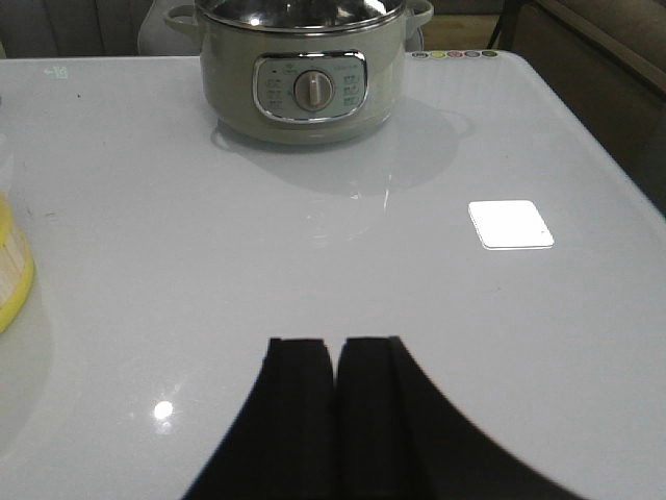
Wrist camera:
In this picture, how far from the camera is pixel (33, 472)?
32.0 cm.
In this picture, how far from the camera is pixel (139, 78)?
76.4 cm.
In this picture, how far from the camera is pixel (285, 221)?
50.8 cm.
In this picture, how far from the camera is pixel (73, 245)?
48.1 cm.
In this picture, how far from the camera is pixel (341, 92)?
54.5 cm.
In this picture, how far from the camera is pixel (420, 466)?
7.4 cm.
